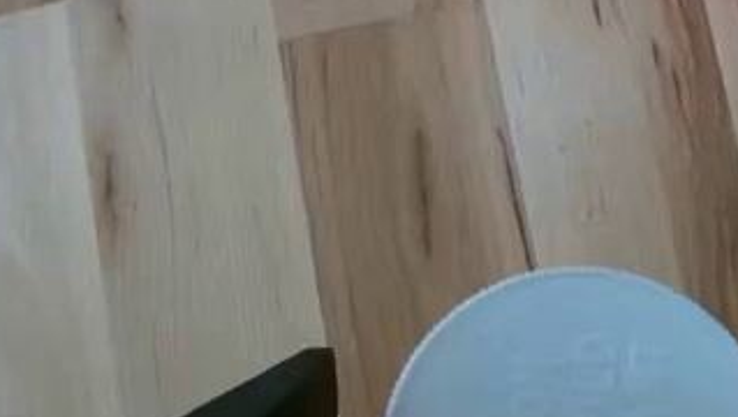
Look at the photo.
1. Say the depth of the point at (373,52). In mm, please.
159
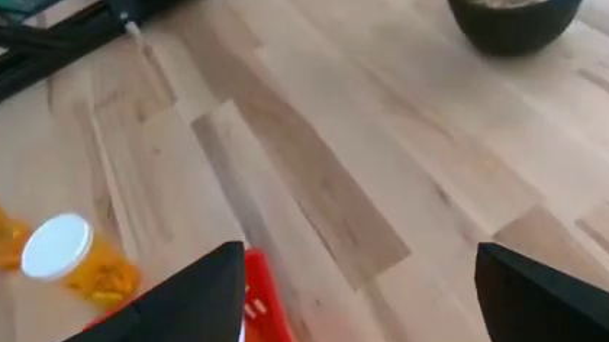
2. Say the depth of the point at (213,109). In mm, please.
439
